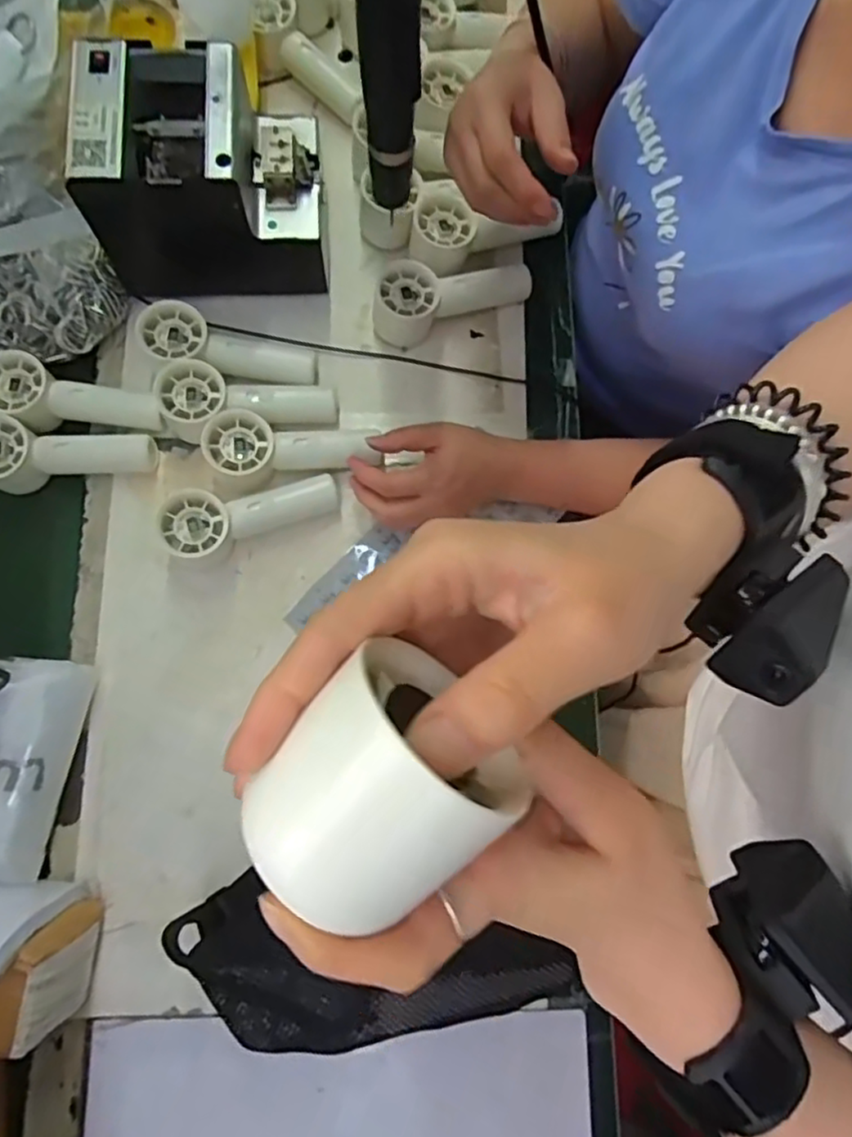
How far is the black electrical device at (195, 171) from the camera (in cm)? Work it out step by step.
Edges: (64, 169), (321, 169)
True span ≈ 22.0 cm
Span in pixels = 321 - 64 = 257 px
Focal length ≈ 660 px
Distance from the camera = focal length * true span / span in pixels = 660 * 22.0 / 257 = 56.5 cm
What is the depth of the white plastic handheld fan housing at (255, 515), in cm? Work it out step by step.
Edges: (158, 528), (339, 507)
True span ≈ 15.6 cm
Span in pixels = sqrt((339 - 158)^2 + (528 - 507)^2) = 182 px
Distance from the camera = focal length * true span / span in pixels = 660 * 15.6 / 182 = 56.6 cm
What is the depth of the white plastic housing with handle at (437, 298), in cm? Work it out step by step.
Edges: (374, 290), (529, 296)
True span ≈ 14.3 cm
Span in pixels = sqrt((529 - 374)^2 + (296 - 290)^2) = 155 px
Distance from the camera = focal length * true span / span in pixels = 660 * 14.3 / 155 = 60.9 cm
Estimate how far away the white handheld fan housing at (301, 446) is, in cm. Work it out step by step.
Edges: (203, 454), (379, 455)
True span ≈ 15.4 cm
Span in pixels = sqrt((379 - 203)^2 + (455 - 454)^2) = 176 px
Distance from the camera = focal length * true span / span in pixels = 660 * 15.4 / 176 = 57.8 cm
